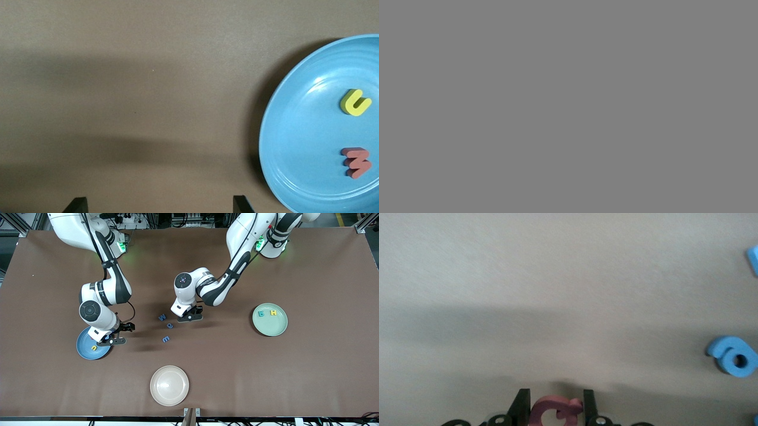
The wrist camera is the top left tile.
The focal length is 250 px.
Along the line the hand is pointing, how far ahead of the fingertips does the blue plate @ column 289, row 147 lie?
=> 9.7 centimetres in the pointing direction.
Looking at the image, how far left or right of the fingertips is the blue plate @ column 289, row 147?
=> Something like 13.1 centimetres right.
